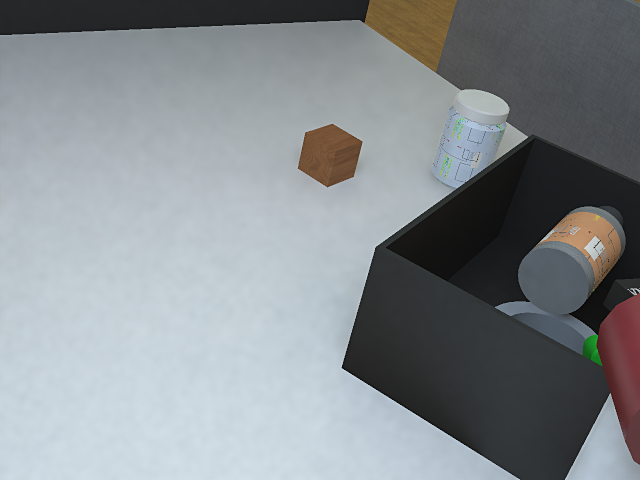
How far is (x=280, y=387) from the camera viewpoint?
0.668m

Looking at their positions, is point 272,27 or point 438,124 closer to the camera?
point 438,124

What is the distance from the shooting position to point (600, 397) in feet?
1.881

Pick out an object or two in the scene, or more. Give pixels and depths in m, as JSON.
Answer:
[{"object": "jar", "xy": [469, 137], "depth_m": 0.943}]

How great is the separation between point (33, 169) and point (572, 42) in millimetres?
854

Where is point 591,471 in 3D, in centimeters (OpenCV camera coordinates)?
(14.7, 12.5, 47.1)

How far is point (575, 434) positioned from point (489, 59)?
993mm

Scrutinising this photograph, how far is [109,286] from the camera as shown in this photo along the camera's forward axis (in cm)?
72.7

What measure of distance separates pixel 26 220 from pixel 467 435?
0.427 metres

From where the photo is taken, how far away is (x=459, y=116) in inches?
37.25

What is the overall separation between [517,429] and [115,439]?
282mm

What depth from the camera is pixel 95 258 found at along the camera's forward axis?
29.69 inches

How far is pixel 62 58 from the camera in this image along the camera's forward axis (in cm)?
106.6

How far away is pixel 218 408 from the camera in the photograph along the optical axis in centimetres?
63.7

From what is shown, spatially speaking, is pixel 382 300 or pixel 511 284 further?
pixel 511 284

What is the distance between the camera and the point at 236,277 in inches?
30.37

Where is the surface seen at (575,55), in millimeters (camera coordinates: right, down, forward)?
(391, -282, 1332)

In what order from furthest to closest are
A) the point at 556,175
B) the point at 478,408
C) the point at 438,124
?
1. the point at 438,124
2. the point at 556,175
3. the point at 478,408
